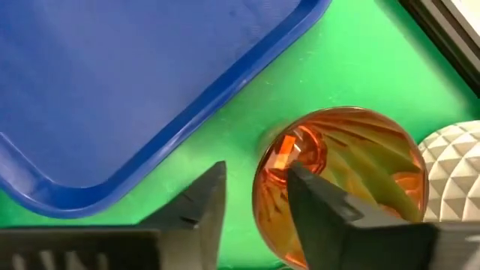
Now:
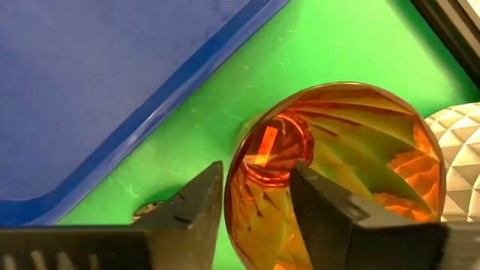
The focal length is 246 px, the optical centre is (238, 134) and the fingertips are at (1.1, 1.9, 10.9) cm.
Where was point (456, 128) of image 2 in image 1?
[457, 143]
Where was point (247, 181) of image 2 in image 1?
[267, 182]
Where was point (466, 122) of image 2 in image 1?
[466, 138]
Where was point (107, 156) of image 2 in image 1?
[150, 157]
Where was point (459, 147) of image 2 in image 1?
[458, 160]
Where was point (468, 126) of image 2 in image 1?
[467, 141]
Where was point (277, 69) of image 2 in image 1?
[296, 85]
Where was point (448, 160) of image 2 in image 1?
[448, 171]
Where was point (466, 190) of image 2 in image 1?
[461, 198]
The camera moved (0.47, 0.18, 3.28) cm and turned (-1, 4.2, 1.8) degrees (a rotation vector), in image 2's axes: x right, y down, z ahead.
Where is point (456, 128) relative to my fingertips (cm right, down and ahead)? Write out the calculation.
In image 1: (457, 143)
Lens distortion: small
Without the rotation = (457, 143) rotated by (1, -4.2, -1.8) degrees = (427, 132)
Shift in x = 427 − 456 = -29 px
Pixels from centre = 427 − 238 = 189 px
Depth = (focal length × move right − pixels from centre × move ahead) / shift = (246 × 0.47 − 189 × 3.28) / (-29) = (115.62 − 619.92) / (-29) = -504.3 / (-29) = 17.4 cm
Right of the camera ≈ 15.7 cm
Down from the camera ≈ -0.4 cm
From the fingertips = (right, down, depth) − fingertips = (15.7, -0.4, 17.4) − (1.1, 1.9, 10.9) = (14.6, -2.3, 6.5) cm
Is that point where the fingertips would close? no
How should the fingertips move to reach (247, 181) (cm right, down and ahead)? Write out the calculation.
In image 1: (267, 182)
Lens distortion: small
Without the rotation = (267, 182) rotated by (1, -4.2, -1.8) degrees = (250, 177)
Shift in y = 177 − 181 = -4 px, too small to triangulate
Depth by eye ≈ 12.1 cm
Right of the camera = (x − centre x) × depth / focal length = (247 − 238) × 12.1 / 246 = 0.4 cm
Down from the camera = (y − centre y) × depth / focal length = (181 − 134) × 12.1 / 246 = 2.3 cm
From the fingertips = (right, down, depth) − fingertips = (0.4, 2.3, 12.1) − (1.1, 1.9, 10.9) = (-0.7, 0.4, 1.2) cm
Is that point where the fingertips would close? maybe
